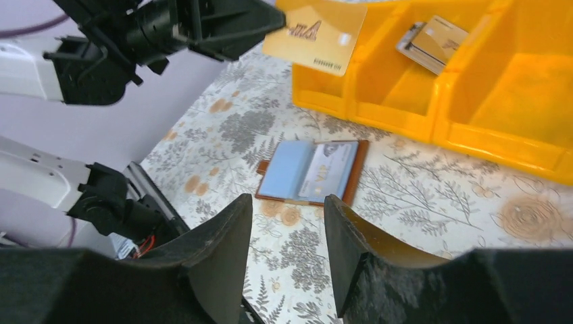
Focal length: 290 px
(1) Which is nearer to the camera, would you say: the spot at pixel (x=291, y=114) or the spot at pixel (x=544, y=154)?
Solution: Looks like the spot at pixel (x=544, y=154).
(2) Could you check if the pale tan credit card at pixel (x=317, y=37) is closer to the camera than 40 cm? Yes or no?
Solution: Yes
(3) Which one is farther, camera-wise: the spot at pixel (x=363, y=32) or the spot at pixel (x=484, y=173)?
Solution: The spot at pixel (x=363, y=32), I'd say.
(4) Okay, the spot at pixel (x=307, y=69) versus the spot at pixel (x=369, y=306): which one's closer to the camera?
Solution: The closer one is the spot at pixel (x=369, y=306).
